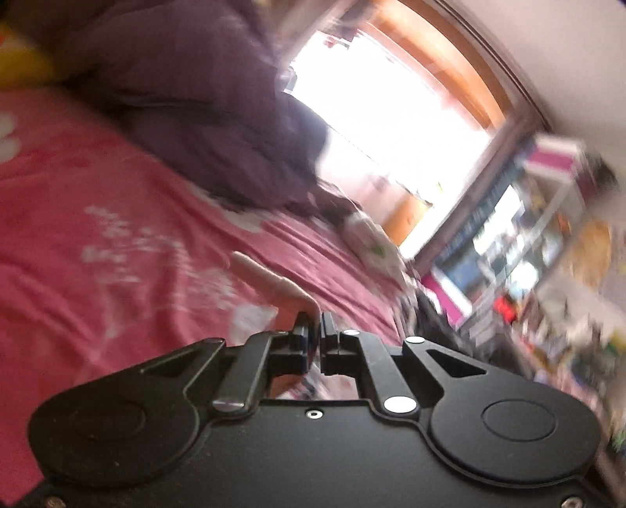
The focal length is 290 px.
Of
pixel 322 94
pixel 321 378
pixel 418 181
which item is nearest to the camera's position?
pixel 321 378

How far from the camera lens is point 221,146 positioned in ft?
1.683

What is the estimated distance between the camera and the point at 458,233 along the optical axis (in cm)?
217.8

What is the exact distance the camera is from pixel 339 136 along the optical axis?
3.286 meters

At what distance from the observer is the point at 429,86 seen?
300.8 centimetres

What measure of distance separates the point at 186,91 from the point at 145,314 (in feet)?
1.408

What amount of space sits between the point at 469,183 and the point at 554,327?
4.387ft

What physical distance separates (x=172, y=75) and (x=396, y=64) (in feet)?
11.240

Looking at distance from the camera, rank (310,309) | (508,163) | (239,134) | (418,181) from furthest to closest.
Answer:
(418,181), (508,163), (239,134), (310,309)

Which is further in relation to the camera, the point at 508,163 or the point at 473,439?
the point at 508,163

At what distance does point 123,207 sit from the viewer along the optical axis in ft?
0.985

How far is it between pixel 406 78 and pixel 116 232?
12.182 feet

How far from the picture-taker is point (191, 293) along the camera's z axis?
27.6 centimetres

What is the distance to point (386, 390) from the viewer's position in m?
0.065

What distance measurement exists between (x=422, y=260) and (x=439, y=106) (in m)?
2.180

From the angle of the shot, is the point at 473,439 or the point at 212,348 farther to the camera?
the point at 212,348

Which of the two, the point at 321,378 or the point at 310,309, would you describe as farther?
the point at 321,378

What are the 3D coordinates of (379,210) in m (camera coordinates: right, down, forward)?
(0.831, -0.523, 3.632)

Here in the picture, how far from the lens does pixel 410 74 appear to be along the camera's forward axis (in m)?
2.966

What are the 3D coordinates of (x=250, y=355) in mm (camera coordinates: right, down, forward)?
(-19, 31, 81)

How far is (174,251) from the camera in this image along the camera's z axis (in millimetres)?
307

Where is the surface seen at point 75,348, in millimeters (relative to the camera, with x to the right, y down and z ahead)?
(-163, 66, 141)

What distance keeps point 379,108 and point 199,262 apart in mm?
3464
